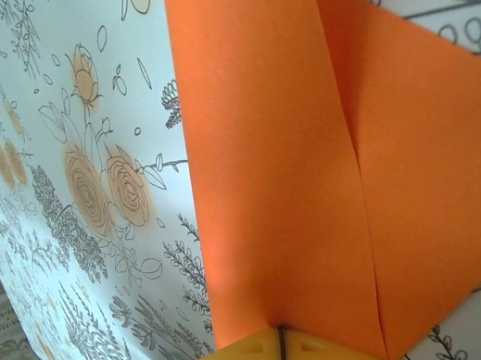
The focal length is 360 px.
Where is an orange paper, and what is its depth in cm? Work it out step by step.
Pixel: (310, 87)
Edge pixels: (369, 4), (369, 352)
Size in the image = 352 − 4 = 348 px
Real size ≈ 6.4 cm
Depth = focal length × real size ÷ size in the image = 360 × 6.4 ÷ 348 = 6.6 cm
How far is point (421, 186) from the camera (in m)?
0.056
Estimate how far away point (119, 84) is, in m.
0.105
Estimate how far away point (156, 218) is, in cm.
11.9
